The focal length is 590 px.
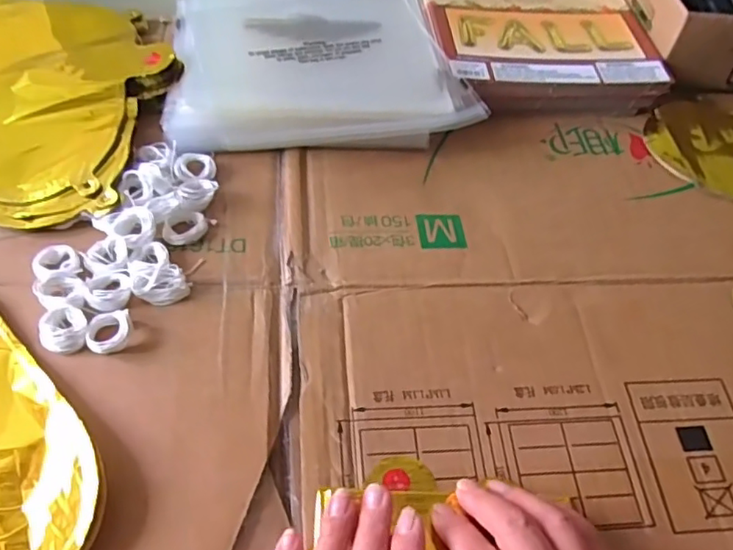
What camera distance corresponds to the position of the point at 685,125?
529 millimetres

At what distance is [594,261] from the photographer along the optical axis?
43.0cm

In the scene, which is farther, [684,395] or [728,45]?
[728,45]

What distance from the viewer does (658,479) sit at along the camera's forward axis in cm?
34.0

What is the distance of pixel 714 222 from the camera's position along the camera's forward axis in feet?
1.516

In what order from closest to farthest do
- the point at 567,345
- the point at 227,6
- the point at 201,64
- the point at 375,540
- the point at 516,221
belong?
the point at 375,540 < the point at 567,345 < the point at 516,221 < the point at 201,64 < the point at 227,6

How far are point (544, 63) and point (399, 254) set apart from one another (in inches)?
9.56

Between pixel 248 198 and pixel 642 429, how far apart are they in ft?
1.013

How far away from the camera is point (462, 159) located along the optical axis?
1.590 feet

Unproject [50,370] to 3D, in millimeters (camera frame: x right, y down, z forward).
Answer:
(-185, 56, 339)

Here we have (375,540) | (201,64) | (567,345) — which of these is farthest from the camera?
(201,64)

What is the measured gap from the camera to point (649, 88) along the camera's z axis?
0.531 metres

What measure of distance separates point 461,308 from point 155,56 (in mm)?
326

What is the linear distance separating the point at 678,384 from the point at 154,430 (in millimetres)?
322

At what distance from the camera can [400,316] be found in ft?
1.272

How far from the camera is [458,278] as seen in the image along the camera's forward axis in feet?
1.346

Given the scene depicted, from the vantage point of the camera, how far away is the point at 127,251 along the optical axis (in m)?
0.396

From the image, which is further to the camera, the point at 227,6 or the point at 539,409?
the point at 227,6

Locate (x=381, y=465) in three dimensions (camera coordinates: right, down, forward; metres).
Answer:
(0.008, 0.109, 0.331)

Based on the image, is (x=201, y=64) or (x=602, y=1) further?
(x=602, y=1)

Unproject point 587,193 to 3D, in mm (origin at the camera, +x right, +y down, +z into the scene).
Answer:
(173, -63, 473)

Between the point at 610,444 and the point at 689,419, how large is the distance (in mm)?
56

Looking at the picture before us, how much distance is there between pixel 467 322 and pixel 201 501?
0.644 feet
